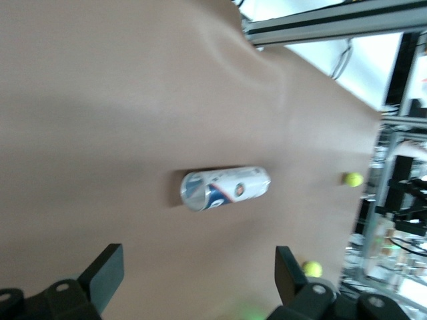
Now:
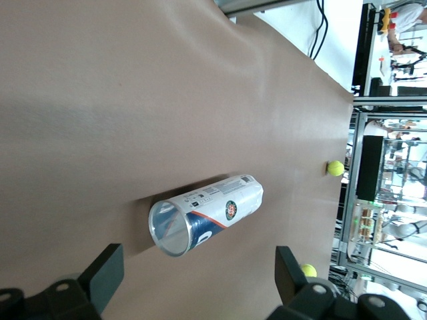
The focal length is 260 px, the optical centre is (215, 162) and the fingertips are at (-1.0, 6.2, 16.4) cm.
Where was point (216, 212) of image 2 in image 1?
[228, 188]
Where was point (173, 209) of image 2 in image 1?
[199, 180]
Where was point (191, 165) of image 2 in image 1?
[217, 153]
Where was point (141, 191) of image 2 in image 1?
[179, 165]
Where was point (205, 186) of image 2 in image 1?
[225, 169]
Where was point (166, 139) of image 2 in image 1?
[201, 131]
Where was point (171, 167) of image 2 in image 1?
[202, 152]
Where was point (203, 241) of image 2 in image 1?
[215, 206]
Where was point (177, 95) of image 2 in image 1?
[211, 100]
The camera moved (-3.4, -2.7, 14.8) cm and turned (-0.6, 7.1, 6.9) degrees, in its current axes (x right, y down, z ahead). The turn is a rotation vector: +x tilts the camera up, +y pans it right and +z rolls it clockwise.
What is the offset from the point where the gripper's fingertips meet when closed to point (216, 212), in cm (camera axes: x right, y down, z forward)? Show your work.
Same point in image 1: (228, 188)
Lens distortion: small
With the camera's turn undone = (228, 188) rotated by (0.6, -7.1, -6.9) degrees = (199, 185)
Disparity in y = 185 − 212 = -27 px
Pixels from centre = 185 − 162 = 23 px
Depth = (focal length × move down − pixels from centre × move ahead) ÷ disparity = (260 × (-2.7) − 23 × 14.8) ÷ (-27) = (-702 − 340.4) ÷ (-27) = -1042.4 ÷ (-27) = 38.6 cm
Right of the camera = (x − centre x) × depth ÷ focal length = (216 − 215) × 38.6 ÷ 260 = 0.1 cm
Down from the camera = (y − centre y) × depth ÷ focal length = (212 − 162) × 38.6 ÷ 260 = 7.4 cm
From the fingertips = (right, down, depth) − fingertips = (0.1, 7.4, 38.6) − (-1.0, 6.2, 16.4) = (1.1, 1.2, 22.2) cm
Would closing now pinch that exact spot? no
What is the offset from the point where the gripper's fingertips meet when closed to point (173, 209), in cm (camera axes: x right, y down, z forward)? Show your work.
Same point in image 1: (199, 180)
Lens distortion: small
With the camera's turn undone = (199, 180) rotated by (0.6, -7.1, -6.9) degrees = (169, 181)
Disparity in y = 181 − 209 = -28 px
Pixels from centre = 181 − 162 = 19 px
Depth = (focal length × move down − pixels from centre × move ahead) ÷ disparity = (260 × (-2.7) − 19 × 14.8) ÷ (-28) = (-702 − 281.2) ÷ (-28) = -983.2 ÷ (-28) = 35.1 cm
Right of the camera = (x − centre x) × depth ÷ focal length = (173 − 215) × 35.1 ÷ 260 = -5.7 cm
Down from the camera = (y − centre y) × depth ÷ focal length = (209 − 162) × 35.1 ÷ 260 = 6.3 cm
From the fingertips = (right, down, depth) − fingertips = (-5.7, 6.3, 35.1) − (-1.0, 6.2, 16.4) = (-4.7, 0.1, 18.7) cm
Would closing now pinch that exact spot? no
